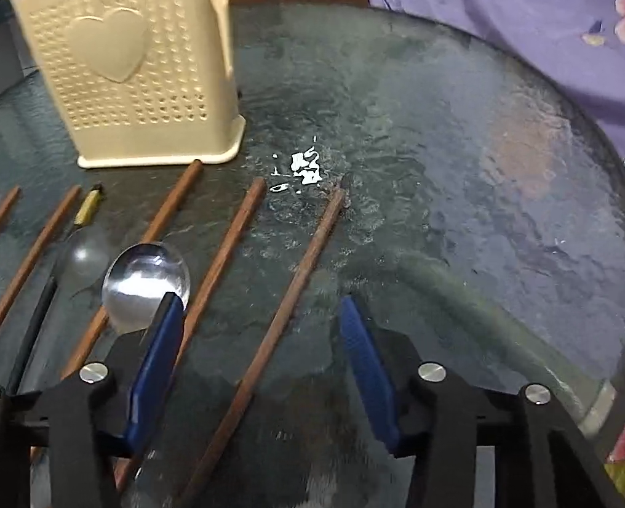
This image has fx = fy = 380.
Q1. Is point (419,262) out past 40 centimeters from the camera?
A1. No.

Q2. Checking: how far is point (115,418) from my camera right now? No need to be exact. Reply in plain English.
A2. The camera is separated from point (115,418) by 7 centimeters.

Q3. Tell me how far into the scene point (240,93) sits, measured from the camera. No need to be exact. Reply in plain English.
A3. Seen from the camera, point (240,93) lies at a depth of 33 centimeters.

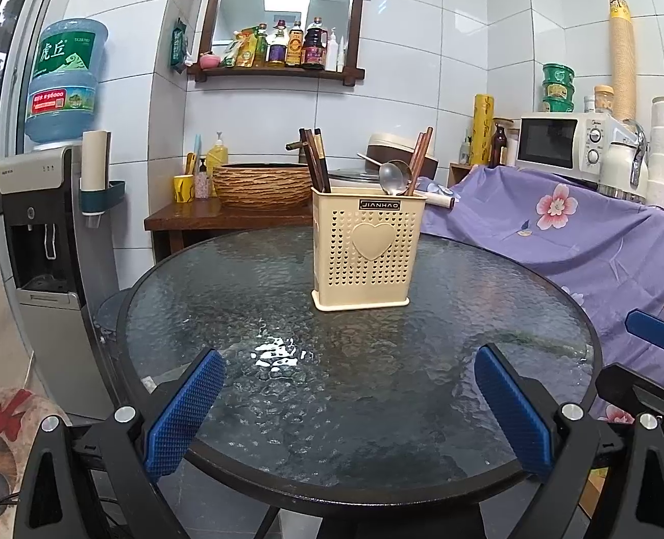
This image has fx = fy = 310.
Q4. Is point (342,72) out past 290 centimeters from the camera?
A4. No.

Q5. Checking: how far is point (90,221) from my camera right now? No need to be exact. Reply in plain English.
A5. The camera is separated from point (90,221) by 70 centimeters.

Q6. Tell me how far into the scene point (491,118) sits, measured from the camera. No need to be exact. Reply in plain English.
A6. Seen from the camera, point (491,118) lies at a depth of 121 centimeters.

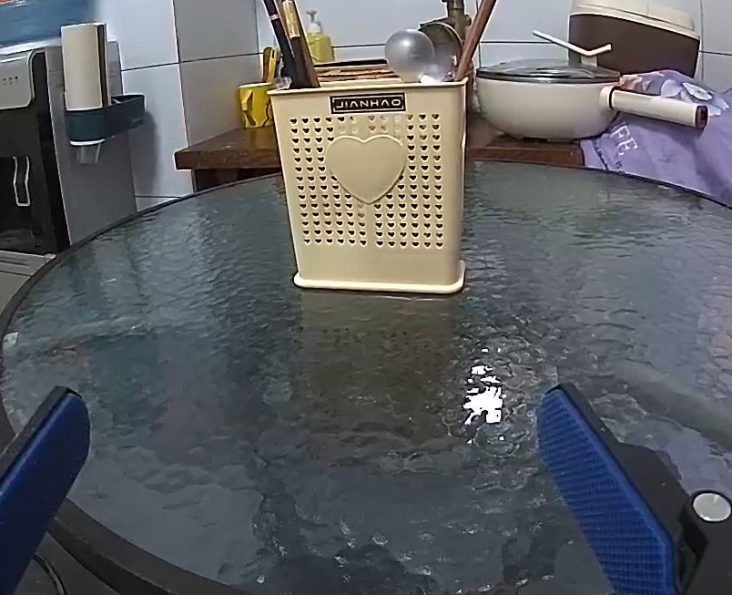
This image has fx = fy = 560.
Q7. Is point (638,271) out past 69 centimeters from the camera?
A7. No.

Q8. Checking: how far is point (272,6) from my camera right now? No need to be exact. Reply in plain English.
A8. The camera is separated from point (272,6) by 41 centimeters.

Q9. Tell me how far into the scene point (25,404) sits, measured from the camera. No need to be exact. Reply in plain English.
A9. Seen from the camera, point (25,404) lies at a depth of 30 centimeters.

